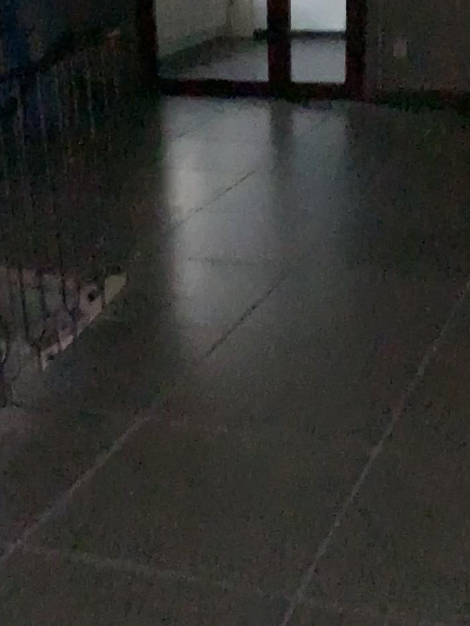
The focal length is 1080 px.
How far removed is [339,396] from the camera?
314 centimetres

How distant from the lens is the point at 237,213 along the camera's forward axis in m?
4.90

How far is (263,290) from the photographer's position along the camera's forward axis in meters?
3.98

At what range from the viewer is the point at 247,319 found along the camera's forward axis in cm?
371

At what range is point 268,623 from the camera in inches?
85.9

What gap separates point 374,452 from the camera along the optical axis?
2836 millimetres

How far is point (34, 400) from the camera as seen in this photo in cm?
321

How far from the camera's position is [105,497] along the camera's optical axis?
2.67m

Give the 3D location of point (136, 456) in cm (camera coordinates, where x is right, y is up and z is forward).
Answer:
(-26, -38, 285)

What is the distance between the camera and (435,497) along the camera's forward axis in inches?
103
